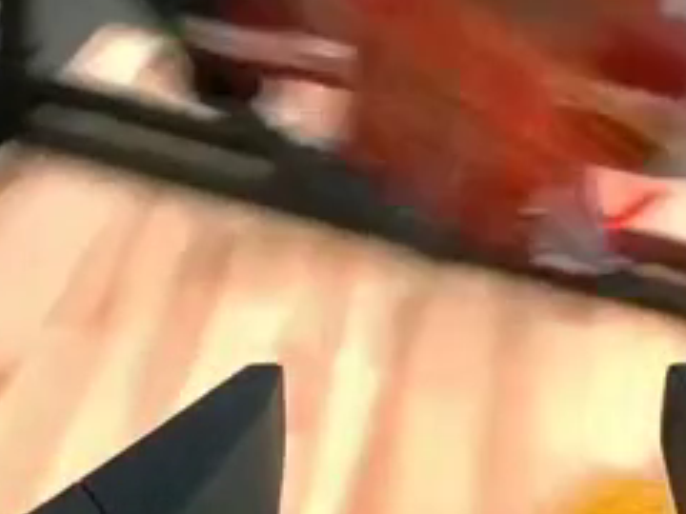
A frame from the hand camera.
The camera sees the spot at 81,112 at a depth of 699 millimetres.
Taking depth into account, the spot at 427,438 and the spot at 144,109 are 334 millimetres apart.
The difference in camera distance, the spot at 524,346 minus the spot at 495,512, is 104 millimetres.
Of the spot at 427,438 and the spot at 150,172, the camera is closer to the spot at 427,438.
Between the spot at 561,444 and the spot at 144,109, the one that lies farther from the camera is the spot at 144,109.
